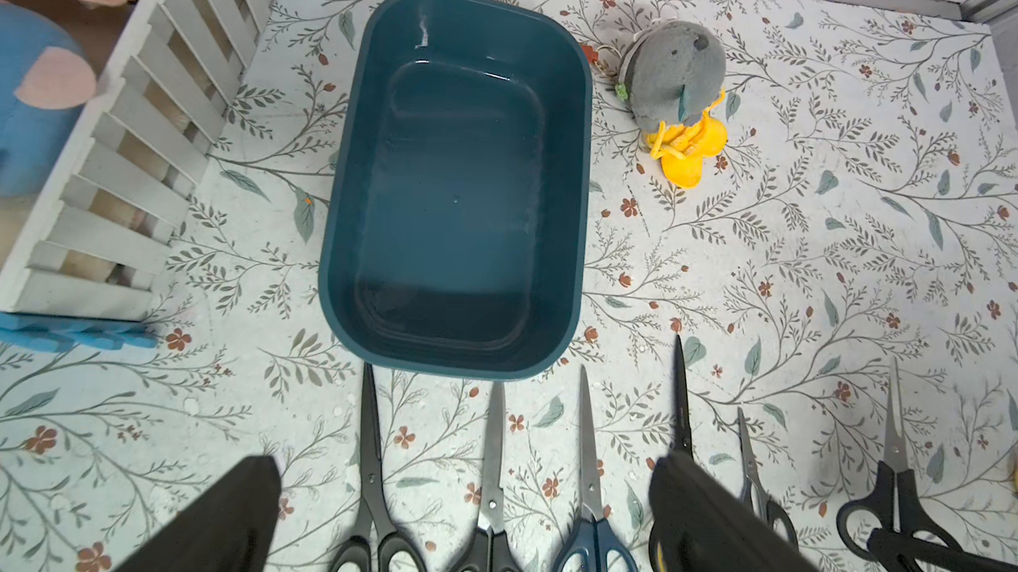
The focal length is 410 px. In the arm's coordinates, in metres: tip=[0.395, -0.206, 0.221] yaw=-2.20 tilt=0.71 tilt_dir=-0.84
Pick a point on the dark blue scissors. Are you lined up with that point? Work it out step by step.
Dark blue scissors: at (592, 542)
Where the gripper would land, going straight down: (429, 384)
Error right in the picture ≈ 0.118 m
Error up in the picture ≈ -0.102 m
Picture right, in the arm's axes = (cos(yaw), sin(yaw)) = (cos(-2.20), sin(-2.20)) = (-0.589, -0.808)
Picture up, in the arm's axes = (-sin(yaw), cos(yaw)) = (0.808, -0.589)
Move = error right × picture right + error up × picture up = 0.118 × (-0.589, -0.808) + (-0.102) × (0.808, -0.589) = (-0.152, -0.035) m
Goal = tip + move = (0.395, -0.206) + (-0.152, -0.035) = (0.243, -0.241) m
Distance to move = √((-0.152)² + (-0.035)²) = 0.156 m
Lined up (within 0.02 m)? 0.156 ≥ 0.02, so no
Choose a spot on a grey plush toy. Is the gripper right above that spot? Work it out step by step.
Grey plush toy: at (674, 60)
Where the gripper would land, going straight down: (429, 384)
Error right in the picture ≈ 0.172 m
Error up in the picture ≈ 0.221 m
Picture right, in the arm's axes = (cos(yaw), sin(yaw)) = (cos(-2.20), sin(-2.20)) = (-0.589, -0.808)
Picture up, in the arm's axes = (-sin(yaw), cos(yaw)) = (0.808, -0.589)
Move = error right × picture right + error up × picture up = 0.172 × (-0.589, -0.808) + 0.221 × (0.808, -0.589) = (0.077, -0.269) m
Goal = tip + move = (0.395, -0.206) + (0.077, -0.269) = (0.472, -0.475) m
Distance to move = √(0.077² + (-0.269)²) = 0.280 m
Lined up (within 0.02 m)? 0.280 ≥ 0.02, so no
